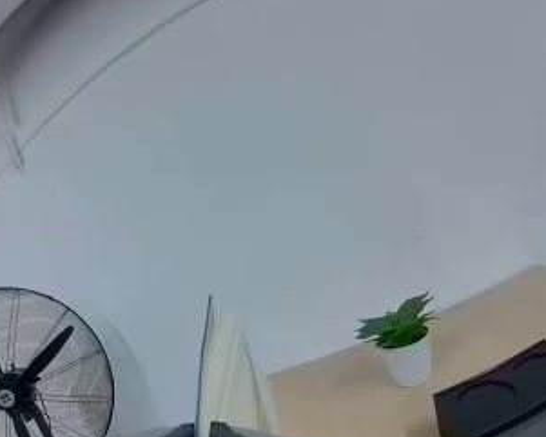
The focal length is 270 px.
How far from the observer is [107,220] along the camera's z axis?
2.978 feet

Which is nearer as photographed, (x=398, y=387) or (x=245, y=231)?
(x=398, y=387)

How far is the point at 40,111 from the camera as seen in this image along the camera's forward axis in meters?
1.02

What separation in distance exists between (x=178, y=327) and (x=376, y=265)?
2.192 feet

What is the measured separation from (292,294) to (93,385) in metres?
0.77

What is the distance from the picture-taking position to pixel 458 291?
30.62 inches

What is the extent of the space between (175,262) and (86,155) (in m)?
0.59

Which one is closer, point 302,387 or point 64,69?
point 302,387

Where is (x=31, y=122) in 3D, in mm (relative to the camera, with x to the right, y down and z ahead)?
(-1107, -545, 1020)

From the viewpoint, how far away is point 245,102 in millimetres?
904

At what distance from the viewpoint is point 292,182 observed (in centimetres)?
85.9

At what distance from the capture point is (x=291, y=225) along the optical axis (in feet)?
2.77

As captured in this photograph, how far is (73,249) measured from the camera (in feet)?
2.99

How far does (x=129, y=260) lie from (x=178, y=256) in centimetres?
19.8

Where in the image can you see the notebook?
(211,363)

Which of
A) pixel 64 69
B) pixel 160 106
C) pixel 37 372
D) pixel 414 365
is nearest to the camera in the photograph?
pixel 414 365

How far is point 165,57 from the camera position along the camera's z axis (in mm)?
963

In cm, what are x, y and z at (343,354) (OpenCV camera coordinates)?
(22.5, 38.8, 75.2)
